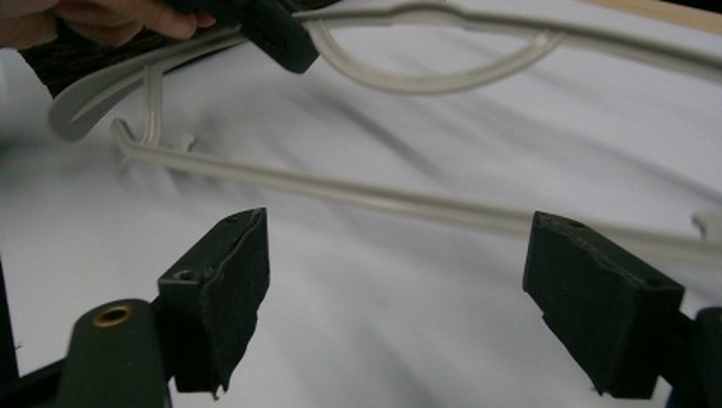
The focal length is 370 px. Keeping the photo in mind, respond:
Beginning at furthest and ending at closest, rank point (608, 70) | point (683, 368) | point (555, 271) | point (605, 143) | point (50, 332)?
point (608, 70), point (605, 143), point (50, 332), point (555, 271), point (683, 368)

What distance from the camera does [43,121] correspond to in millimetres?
308

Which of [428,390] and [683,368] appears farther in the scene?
[428,390]

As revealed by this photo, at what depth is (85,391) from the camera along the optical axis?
4.6 cm

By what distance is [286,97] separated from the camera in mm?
298

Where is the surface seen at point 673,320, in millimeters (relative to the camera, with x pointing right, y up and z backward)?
(55, -21, -65)

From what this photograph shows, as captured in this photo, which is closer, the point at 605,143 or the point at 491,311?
the point at 491,311

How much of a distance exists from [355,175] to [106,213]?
159 mm

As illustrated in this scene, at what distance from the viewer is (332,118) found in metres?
0.275

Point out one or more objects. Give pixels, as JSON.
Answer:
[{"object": "hanger", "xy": [383, 199]}]

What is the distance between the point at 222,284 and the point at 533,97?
26.6 cm

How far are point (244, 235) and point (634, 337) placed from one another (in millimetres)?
80

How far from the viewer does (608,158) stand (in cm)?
22.2

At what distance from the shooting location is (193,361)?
0.220 feet

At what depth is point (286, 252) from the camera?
20.1 cm

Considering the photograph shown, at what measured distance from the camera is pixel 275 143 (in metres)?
0.262

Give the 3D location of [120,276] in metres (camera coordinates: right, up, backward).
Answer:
(-0.131, -0.040, -0.201)

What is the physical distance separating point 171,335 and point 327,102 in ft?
0.804
